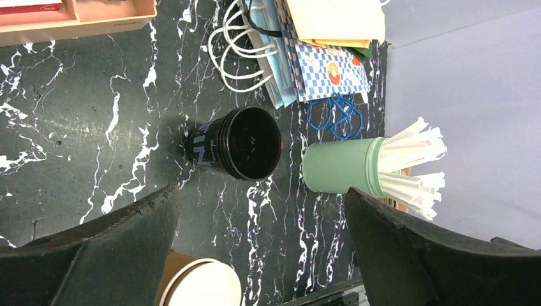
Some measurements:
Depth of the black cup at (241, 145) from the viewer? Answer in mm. 389
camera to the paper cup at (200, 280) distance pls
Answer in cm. 27.4
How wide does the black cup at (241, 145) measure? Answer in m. 0.108
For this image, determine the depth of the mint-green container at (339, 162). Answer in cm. 50.3
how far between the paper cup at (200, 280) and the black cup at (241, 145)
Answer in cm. 18.4
